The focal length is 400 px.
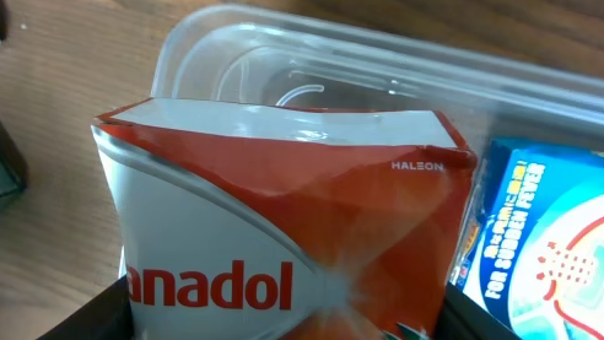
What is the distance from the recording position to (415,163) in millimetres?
66

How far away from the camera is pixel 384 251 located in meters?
0.069

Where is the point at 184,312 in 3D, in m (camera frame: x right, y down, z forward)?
(-0.020, 0.025, 0.069)

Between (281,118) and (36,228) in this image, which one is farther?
(36,228)

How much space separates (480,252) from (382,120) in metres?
0.113

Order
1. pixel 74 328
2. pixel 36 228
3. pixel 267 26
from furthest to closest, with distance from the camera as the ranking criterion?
pixel 36 228 > pixel 267 26 > pixel 74 328

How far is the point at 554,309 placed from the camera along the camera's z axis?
0.172 metres

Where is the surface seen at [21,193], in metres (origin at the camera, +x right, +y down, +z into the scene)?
(-0.162, 0.014, 0.222)

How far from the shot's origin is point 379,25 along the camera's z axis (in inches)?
7.38

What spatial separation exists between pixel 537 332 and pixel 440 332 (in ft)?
0.412

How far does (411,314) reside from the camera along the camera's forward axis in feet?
0.239

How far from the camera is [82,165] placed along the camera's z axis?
0.216m

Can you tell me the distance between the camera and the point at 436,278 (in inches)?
2.84

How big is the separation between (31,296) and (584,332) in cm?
28.7

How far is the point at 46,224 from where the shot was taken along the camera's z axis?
0.737ft

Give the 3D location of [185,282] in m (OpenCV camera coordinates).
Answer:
(-0.020, 0.019, 0.068)

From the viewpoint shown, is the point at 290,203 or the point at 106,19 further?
the point at 106,19

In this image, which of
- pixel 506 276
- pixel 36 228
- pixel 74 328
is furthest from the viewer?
pixel 36 228

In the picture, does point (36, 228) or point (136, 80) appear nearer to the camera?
point (136, 80)

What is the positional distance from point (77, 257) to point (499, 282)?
0.219 meters

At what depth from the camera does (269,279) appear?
0.223ft

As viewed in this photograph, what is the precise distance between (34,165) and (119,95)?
0.067 meters

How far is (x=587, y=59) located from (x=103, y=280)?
0.273 m
